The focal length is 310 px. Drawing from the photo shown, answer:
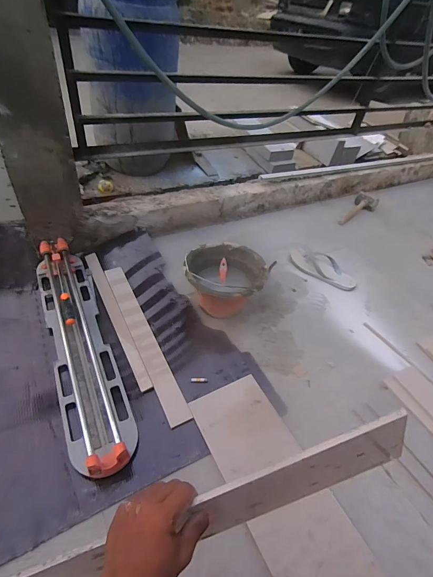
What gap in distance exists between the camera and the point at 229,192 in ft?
4.582

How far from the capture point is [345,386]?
88.1cm

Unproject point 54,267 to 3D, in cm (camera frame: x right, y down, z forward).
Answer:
(-51.4, -6.8, 99.3)

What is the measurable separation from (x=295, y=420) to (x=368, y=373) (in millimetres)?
284

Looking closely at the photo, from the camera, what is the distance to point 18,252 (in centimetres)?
115.7

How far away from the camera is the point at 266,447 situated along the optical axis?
0.744m

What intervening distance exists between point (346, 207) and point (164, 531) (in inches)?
63.49

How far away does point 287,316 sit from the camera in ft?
3.448

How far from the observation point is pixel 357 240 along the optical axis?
141.5cm

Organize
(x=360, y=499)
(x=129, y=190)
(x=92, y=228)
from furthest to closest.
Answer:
(x=129, y=190)
(x=92, y=228)
(x=360, y=499)

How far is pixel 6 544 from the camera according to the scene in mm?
574

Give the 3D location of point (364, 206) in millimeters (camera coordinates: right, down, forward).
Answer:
(744, -413, 1591)

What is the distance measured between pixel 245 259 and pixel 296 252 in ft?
1.150

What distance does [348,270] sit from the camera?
1.286 m

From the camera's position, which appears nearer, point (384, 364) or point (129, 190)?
point (384, 364)

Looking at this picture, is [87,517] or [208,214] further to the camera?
[208,214]

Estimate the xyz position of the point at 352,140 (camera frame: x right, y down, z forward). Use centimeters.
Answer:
(106.9, -116.2, 248.2)

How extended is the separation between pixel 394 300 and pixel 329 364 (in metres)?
0.456

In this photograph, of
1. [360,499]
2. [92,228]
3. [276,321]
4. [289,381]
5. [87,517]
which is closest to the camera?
[87,517]

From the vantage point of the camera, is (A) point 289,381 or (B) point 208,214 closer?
(A) point 289,381

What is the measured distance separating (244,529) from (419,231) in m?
1.476

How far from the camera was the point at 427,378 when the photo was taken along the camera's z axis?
92.6 centimetres

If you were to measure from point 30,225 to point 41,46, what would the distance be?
0.508 metres
